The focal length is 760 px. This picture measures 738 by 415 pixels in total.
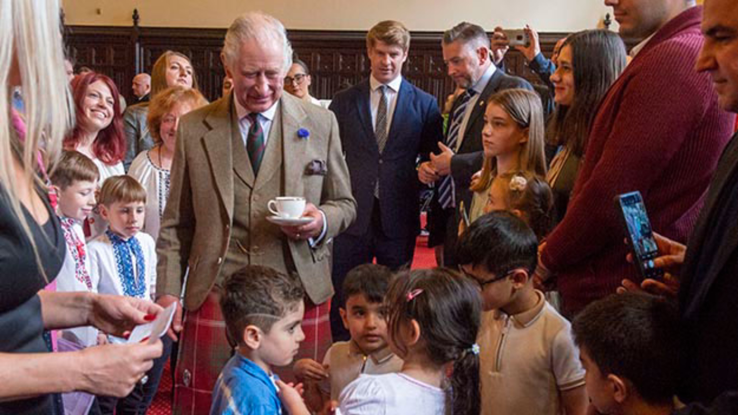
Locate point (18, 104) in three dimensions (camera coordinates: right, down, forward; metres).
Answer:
(-0.90, -0.26, 1.94)

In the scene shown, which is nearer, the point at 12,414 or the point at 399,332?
the point at 12,414

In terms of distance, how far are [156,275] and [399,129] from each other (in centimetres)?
199

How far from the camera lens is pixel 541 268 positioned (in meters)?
2.31

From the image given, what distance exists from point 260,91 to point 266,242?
47 centimetres

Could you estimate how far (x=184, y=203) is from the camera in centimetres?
246

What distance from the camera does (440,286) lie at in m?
1.82

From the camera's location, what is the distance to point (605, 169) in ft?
6.49

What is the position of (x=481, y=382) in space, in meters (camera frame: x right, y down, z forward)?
(0.32, 0.50, 2.17)

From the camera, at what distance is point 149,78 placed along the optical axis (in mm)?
7902

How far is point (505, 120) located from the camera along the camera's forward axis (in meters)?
3.15

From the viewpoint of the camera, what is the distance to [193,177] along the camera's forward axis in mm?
2395

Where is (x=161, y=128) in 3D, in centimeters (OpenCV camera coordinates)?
(-104, -39, 377)

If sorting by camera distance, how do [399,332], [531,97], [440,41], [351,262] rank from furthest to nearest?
1. [440,41]
2. [351,262]
3. [531,97]
4. [399,332]

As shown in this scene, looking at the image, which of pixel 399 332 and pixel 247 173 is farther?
pixel 247 173

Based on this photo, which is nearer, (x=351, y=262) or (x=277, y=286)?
(x=277, y=286)

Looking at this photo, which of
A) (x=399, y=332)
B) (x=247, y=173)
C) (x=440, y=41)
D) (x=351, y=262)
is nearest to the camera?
(x=399, y=332)

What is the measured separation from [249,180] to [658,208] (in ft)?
3.97

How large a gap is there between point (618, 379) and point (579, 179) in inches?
29.8

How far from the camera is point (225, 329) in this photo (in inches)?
93.1

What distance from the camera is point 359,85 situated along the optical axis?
4332 mm

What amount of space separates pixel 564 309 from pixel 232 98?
1259mm

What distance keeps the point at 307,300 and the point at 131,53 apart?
8.75m
